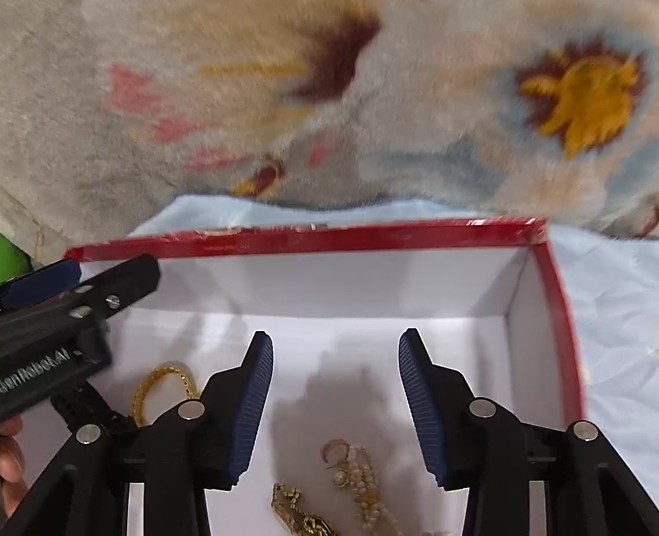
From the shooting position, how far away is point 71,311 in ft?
0.320

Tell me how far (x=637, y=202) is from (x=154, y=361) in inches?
14.95

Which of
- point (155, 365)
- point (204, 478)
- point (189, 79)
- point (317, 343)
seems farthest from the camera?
point (155, 365)

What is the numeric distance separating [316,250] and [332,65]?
9.0 centimetres

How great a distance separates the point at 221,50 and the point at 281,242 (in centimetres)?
10.0

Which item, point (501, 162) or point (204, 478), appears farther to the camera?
point (501, 162)

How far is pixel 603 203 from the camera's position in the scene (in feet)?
0.591

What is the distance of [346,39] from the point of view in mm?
130

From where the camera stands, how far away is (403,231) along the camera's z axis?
161mm

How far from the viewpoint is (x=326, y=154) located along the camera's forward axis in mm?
194

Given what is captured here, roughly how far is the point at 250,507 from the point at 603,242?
27.2 cm

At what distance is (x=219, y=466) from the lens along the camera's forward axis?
2.51 inches

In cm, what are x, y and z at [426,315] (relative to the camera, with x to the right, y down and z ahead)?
(6.0, 3.0, 21.6)

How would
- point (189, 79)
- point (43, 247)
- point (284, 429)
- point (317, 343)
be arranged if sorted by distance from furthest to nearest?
point (43, 247), point (317, 343), point (284, 429), point (189, 79)

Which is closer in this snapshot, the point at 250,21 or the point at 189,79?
the point at 250,21

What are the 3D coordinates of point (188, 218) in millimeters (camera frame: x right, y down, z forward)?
(-99, -34, 236)

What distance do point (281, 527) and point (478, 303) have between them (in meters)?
0.175

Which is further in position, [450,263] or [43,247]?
[43,247]

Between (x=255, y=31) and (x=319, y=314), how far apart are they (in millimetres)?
172

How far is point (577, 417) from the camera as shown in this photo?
93mm

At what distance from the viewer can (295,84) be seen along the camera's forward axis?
6.05 inches

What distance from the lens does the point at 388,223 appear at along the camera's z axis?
16.2 cm

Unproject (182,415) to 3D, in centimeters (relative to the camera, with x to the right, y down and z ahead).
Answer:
(-3.4, 3.5, 7.4)
